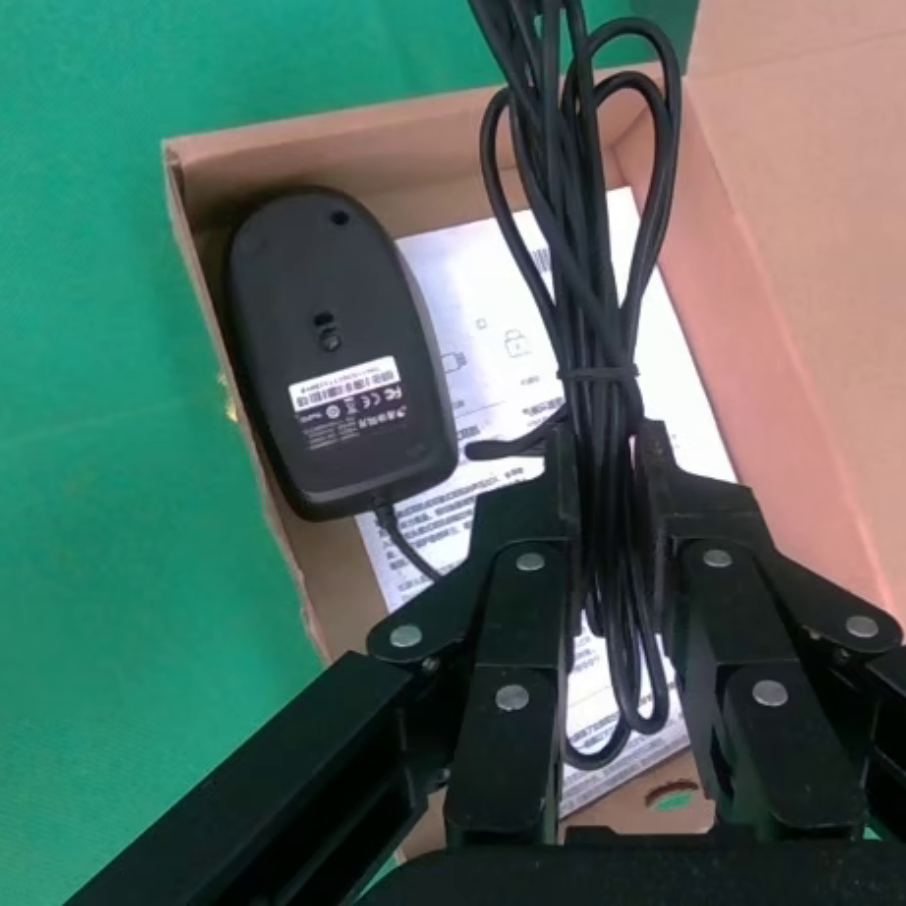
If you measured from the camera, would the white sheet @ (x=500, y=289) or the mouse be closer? mouse
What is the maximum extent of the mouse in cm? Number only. 9.9
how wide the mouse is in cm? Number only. 6.0
